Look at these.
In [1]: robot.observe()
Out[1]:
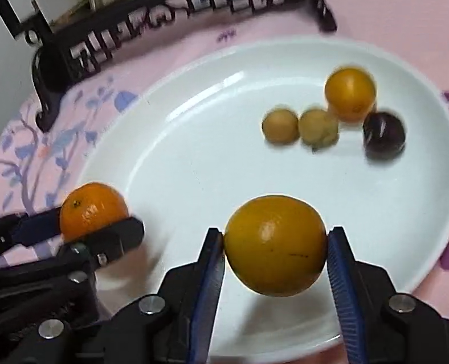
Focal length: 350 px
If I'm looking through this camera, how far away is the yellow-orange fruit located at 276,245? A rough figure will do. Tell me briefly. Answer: Estimated at 11 cm.
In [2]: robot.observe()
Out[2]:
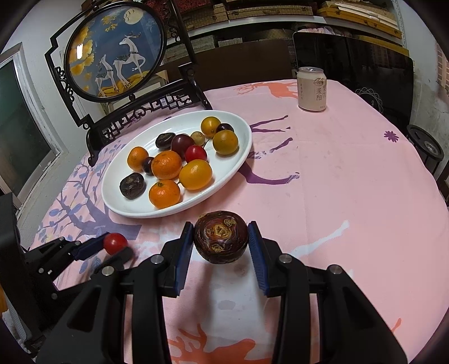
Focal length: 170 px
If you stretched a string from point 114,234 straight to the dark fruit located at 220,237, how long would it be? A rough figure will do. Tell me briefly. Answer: Best guess: 14 cm.
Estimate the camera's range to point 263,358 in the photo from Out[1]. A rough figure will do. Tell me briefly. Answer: Roughly 13 cm from the viewpoint.
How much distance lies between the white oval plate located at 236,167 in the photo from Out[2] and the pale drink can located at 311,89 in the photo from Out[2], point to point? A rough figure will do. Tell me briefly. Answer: Estimated: 25 cm.
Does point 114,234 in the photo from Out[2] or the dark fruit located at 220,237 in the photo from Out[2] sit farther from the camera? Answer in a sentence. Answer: The more distant is point 114,234 in the photo from Out[2].
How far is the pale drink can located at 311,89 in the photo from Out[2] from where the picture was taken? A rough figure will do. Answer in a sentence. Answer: The camera is 27 cm from the pale drink can located at 311,89 in the photo from Out[2].
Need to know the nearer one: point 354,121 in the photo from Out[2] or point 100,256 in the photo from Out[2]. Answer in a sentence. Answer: It looks like point 100,256 in the photo from Out[2] is nearer.
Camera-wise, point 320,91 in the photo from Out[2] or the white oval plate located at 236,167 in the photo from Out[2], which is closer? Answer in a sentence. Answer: The white oval plate located at 236,167 in the photo from Out[2] is closer.
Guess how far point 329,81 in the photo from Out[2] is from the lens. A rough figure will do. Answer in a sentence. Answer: Its depth is about 42 cm.
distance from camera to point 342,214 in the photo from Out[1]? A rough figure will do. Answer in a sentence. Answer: The camera is 19 cm from point 342,214 in the photo from Out[1].
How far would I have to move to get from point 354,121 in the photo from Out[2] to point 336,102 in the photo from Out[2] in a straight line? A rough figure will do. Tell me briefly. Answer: Roughly 10 cm in a straight line.
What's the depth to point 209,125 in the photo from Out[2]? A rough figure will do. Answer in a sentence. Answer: I'd say 28 cm.
